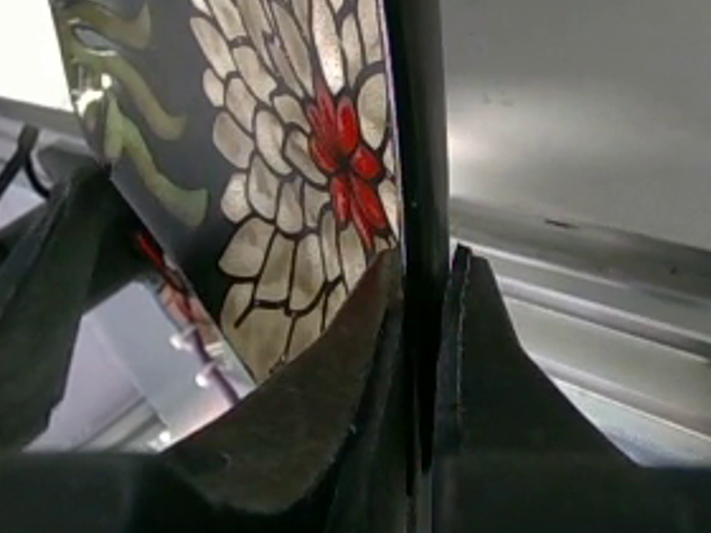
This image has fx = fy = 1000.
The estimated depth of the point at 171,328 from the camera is 66.0cm.
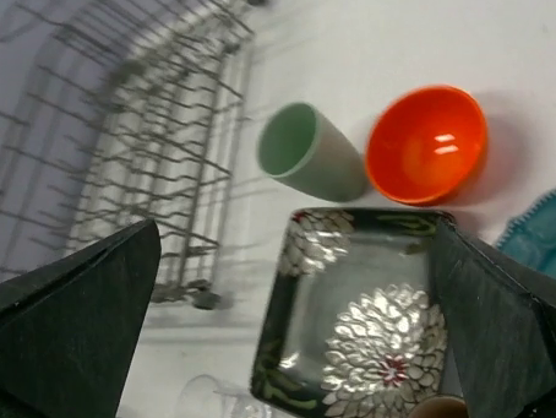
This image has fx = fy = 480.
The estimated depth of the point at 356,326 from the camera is 44.2cm.
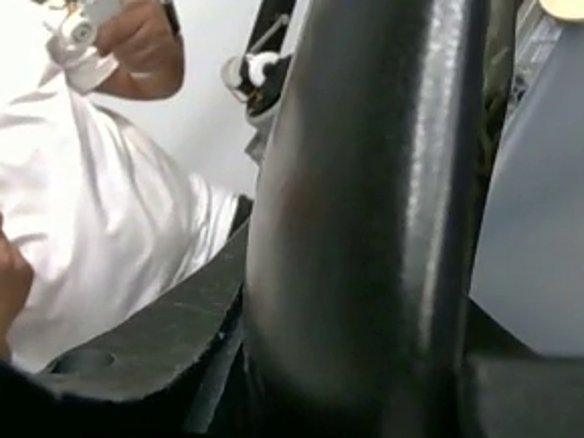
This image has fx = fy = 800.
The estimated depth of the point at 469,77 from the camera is 7.0cm.
